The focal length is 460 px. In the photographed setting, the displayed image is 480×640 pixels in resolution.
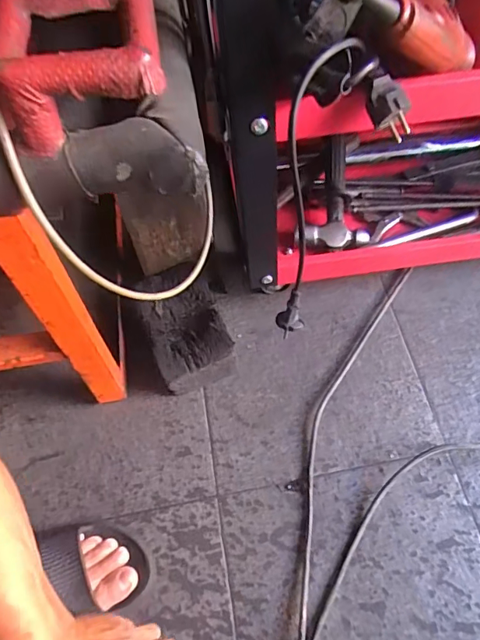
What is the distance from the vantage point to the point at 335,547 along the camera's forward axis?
51.3 centimetres

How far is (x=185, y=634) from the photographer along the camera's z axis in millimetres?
480

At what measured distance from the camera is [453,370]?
0.623 m

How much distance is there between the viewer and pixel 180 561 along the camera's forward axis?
520mm

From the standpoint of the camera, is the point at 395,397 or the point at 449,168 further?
the point at 449,168

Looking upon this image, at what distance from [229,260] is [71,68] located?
1.309ft

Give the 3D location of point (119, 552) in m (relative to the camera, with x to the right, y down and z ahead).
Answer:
(-0.136, 0.264, 0.513)

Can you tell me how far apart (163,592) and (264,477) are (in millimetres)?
170

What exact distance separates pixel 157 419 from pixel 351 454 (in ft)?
0.858

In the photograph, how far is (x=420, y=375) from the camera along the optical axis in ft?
2.046

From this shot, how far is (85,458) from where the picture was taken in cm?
59.8

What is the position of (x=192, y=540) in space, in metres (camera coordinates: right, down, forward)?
(-0.056, 0.264, 0.533)

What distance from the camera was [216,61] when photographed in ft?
1.448

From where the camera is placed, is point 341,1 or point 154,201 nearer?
point 341,1

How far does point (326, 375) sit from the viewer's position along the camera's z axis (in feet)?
2.087

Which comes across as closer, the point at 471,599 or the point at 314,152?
the point at 471,599

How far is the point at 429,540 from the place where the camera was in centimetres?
50.9

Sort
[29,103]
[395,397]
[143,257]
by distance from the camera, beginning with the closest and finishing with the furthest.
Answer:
[29,103] → [395,397] → [143,257]

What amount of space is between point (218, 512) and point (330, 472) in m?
0.147

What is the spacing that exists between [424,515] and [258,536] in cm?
20.2

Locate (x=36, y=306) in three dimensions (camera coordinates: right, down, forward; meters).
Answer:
(-0.188, -0.011, 0.446)

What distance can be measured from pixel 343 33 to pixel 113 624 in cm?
53.6

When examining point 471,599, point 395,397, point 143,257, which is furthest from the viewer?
point 143,257
